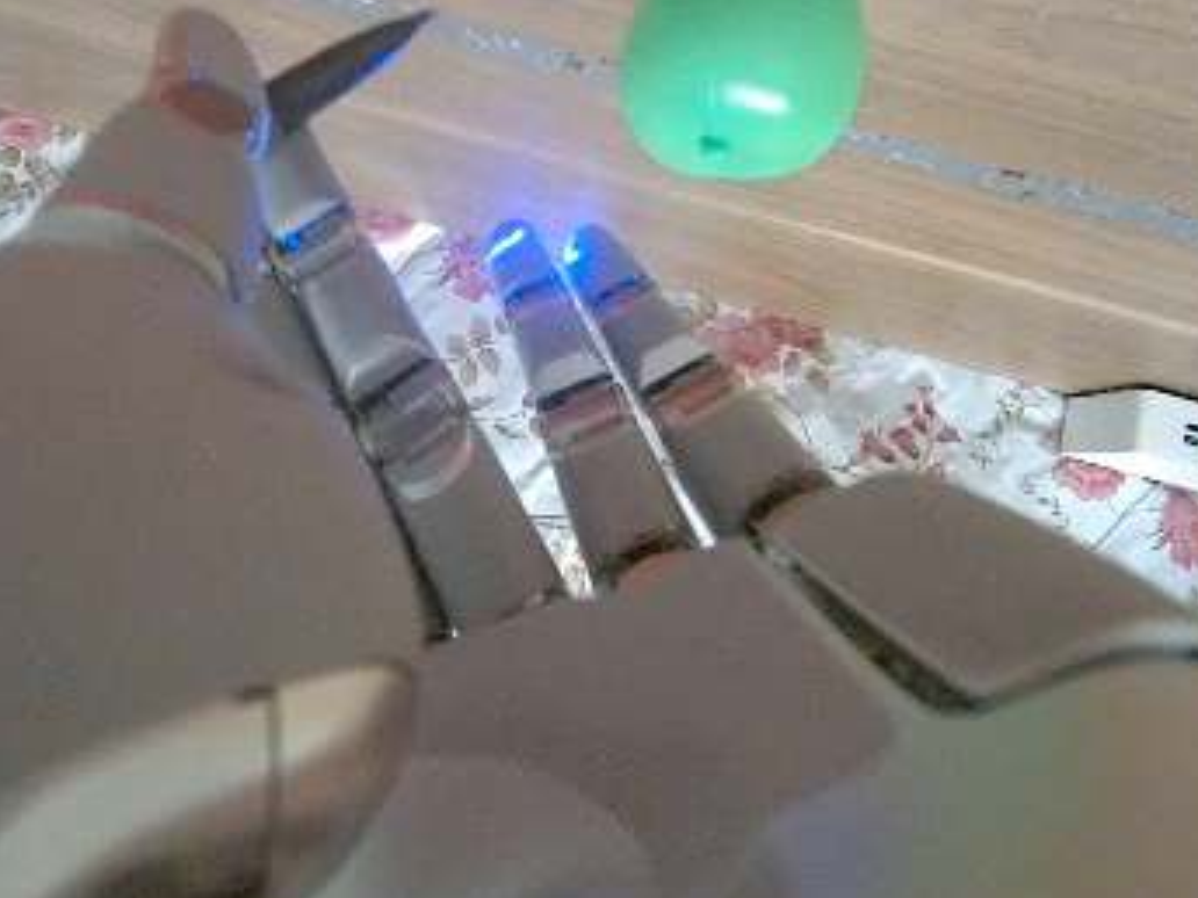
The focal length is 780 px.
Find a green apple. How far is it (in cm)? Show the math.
Position in the image: (743, 40)
Edges: (632, 22), (861, 22)
Size in pixels = 861 - 632 = 229 px
True size ~ 6.2 cm
Distance = focal length * true size / size in pixels = 780 * 6.2 / 229 = 21.1 cm
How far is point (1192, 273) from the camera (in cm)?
37.7
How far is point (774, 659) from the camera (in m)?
0.062
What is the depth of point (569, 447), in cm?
13.1
